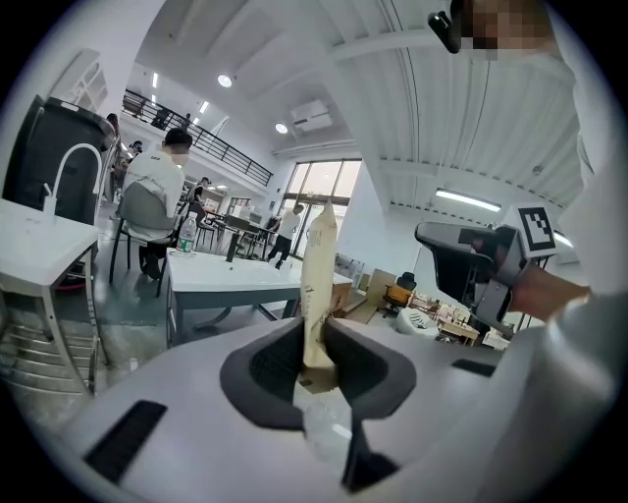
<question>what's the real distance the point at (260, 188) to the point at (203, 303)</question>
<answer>Roughly 267.1 inches.</answer>
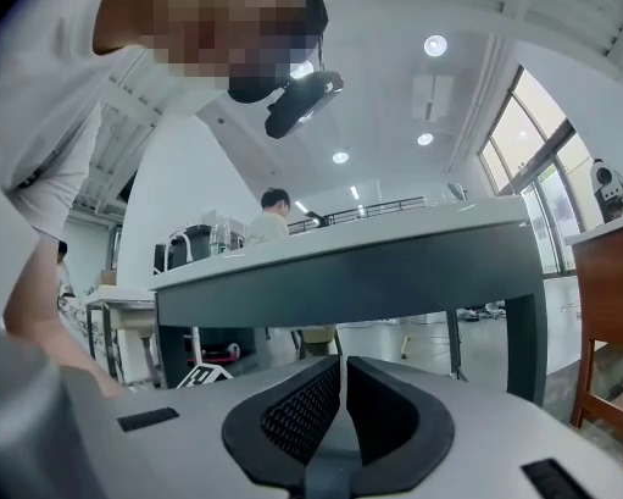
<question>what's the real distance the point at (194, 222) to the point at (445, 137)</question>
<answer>Roughly 278.0 inches.</answer>
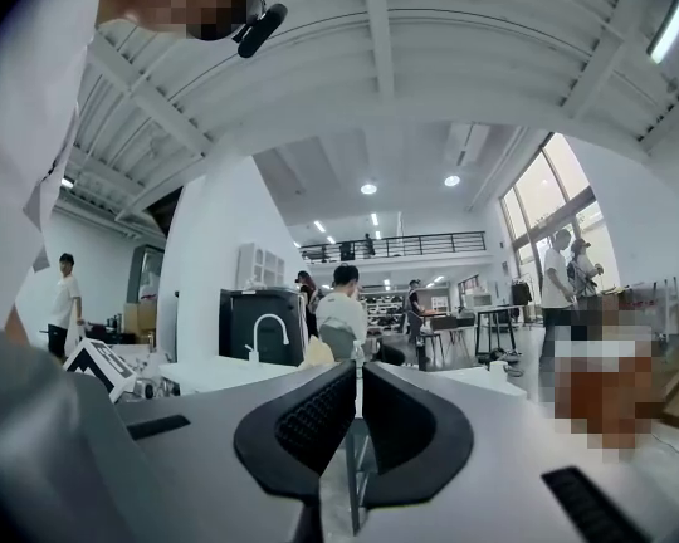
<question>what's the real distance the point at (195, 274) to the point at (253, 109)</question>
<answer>Roughly 59.4 inches.</answer>
